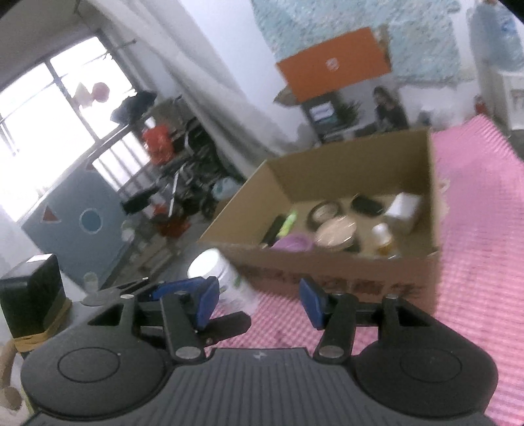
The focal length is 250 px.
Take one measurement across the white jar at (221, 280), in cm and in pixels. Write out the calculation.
Real size ≈ 11.5 cm
Edge pixels: (196, 257), (255, 311)
Apparent size = √((255 − 196)² + (311 − 257)²) = 80 px
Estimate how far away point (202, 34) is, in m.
0.99
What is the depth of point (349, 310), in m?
0.08
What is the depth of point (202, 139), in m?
1.67
